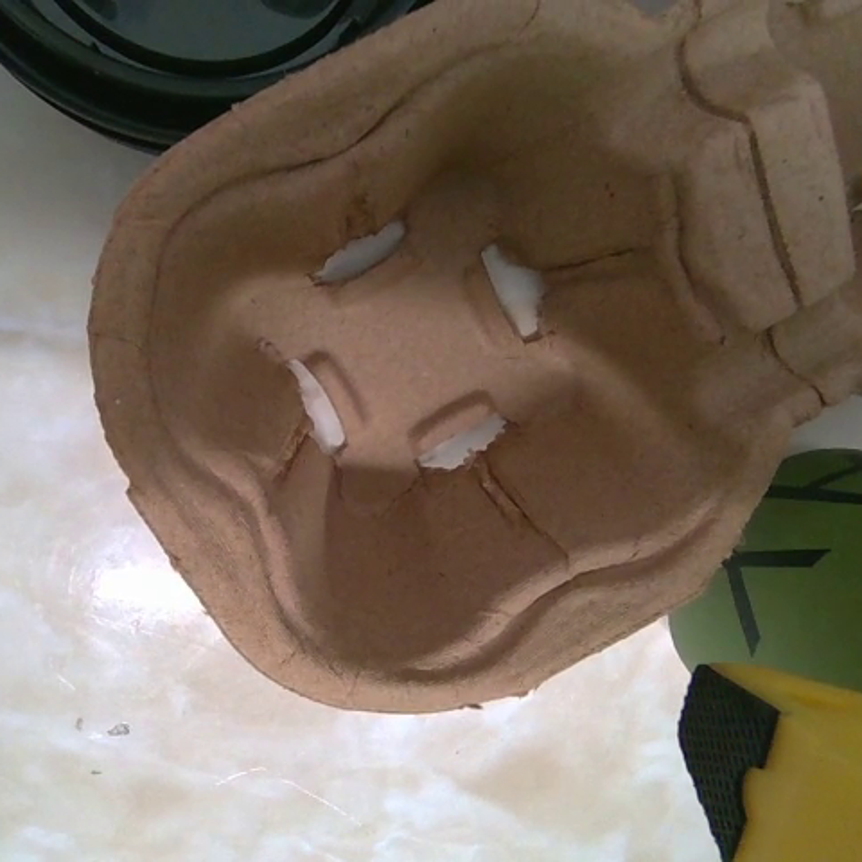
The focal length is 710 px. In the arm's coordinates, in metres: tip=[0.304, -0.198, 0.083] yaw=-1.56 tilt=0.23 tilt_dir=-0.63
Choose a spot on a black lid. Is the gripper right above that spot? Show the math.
Black lid: pixel (140, 70)
Where the gripper would land: (312, 585)
Offset right in the image ~ -0.024 m
Offset up in the image ~ 0.080 m
Image right, in the arm's axes = (cos(yaw), sin(yaw)) = (cos(-1.56), sin(-1.56)) = (0.011, -1.000)
Image up, in the arm's axes = (-sin(yaw), cos(yaw)) = (1.000, 0.011)
Move = offset right * image right + offset up * image up = -0.024 * (0.011, -1.000) + 0.080 * (1.000, 0.011) = (0.080, 0.025) m
Target = tip + move = (0.304, -0.198) + (0.080, 0.025) = (0.384, -0.173) m
Distance to move = sqrt(0.080**2 + 0.025**2) = 0.084 m
Lined up (within 0.02 m)? 0.084 >= 0.02, so no
